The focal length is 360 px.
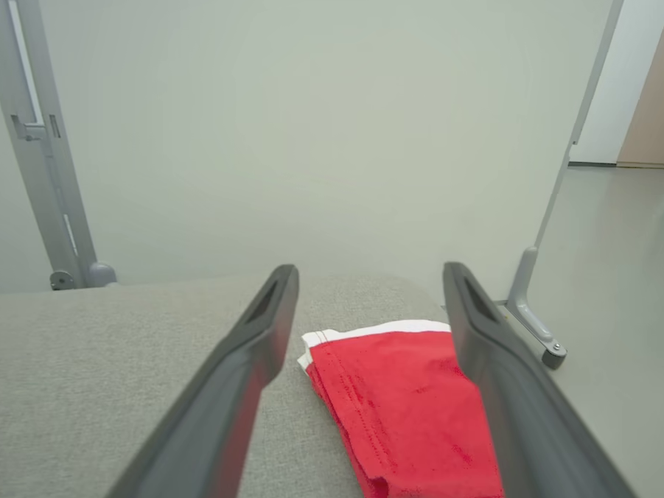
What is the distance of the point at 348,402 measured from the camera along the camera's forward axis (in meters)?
0.254

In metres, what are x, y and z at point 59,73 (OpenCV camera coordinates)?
(-0.411, -0.265, 0.555)

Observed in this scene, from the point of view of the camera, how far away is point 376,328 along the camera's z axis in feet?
1.063

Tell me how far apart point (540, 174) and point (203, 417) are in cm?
96.8

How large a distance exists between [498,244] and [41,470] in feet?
3.058

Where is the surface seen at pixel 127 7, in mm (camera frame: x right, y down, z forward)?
(-302, -357, 539)

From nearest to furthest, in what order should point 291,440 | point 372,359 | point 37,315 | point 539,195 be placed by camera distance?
point 291,440, point 372,359, point 37,315, point 539,195

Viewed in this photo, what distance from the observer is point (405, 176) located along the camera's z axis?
76.8 cm

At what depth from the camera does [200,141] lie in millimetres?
644

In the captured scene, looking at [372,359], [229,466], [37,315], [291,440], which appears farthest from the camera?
[37,315]

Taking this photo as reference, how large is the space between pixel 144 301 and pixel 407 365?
28.7cm

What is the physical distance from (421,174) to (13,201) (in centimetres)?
74.0

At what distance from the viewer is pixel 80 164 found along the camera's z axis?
616mm

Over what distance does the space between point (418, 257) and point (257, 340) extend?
32.37 inches

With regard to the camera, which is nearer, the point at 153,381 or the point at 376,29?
the point at 153,381

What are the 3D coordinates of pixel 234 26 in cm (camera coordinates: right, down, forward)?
(-15.5, -35.5, 58.1)

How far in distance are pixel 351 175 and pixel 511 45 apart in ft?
1.349

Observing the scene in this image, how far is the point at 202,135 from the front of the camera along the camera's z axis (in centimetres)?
64.0

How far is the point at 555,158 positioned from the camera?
837 millimetres

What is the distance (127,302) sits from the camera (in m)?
0.396

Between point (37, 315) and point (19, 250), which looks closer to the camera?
point (37, 315)

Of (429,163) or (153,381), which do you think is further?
(429,163)

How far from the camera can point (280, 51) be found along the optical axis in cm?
61.1
